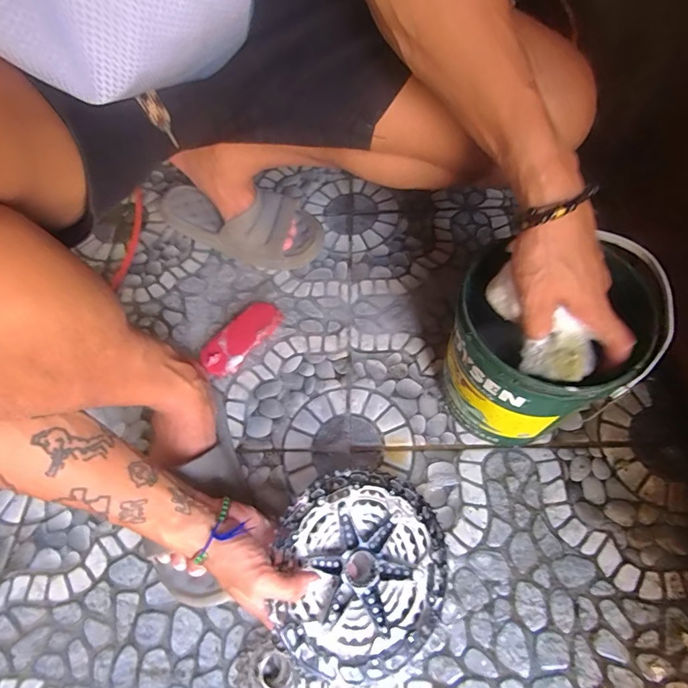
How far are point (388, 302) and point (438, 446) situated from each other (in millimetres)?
231

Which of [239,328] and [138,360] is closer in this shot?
[138,360]

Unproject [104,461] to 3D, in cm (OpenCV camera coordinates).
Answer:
(-19.9, 9.8, 35.4)

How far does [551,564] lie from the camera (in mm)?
444

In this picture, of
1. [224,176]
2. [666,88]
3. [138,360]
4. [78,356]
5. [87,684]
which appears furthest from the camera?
[666,88]

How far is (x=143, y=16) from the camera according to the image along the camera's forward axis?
0.777ft

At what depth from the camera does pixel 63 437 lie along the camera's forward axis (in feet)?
1.118

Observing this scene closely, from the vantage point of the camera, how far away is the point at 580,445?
50.5 cm

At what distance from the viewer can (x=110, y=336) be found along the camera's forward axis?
0.980ft

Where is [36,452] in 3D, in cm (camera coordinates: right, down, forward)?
(-23.5, 8.4, 32.7)

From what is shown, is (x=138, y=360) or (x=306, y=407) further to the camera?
(x=306, y=407)

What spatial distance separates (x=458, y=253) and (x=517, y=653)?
52.2 centimetres

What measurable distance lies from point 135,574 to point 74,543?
89 millimetres

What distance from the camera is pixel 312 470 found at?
523mm

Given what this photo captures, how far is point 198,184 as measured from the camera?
59.6 cm

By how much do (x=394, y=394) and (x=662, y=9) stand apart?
0.713 metres

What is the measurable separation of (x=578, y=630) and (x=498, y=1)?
56.5 cm

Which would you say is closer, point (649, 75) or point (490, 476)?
point (490, 476)

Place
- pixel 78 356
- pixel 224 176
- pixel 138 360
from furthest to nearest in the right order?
1. pixel 224 176
2. pixel 138 360
3. pixel 78 356

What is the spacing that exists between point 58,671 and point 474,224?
78.6 cm

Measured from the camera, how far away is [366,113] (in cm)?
39.9

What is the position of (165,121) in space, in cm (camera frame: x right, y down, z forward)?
(-16.8, -21.1, 40.6)

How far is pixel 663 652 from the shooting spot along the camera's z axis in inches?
15.54
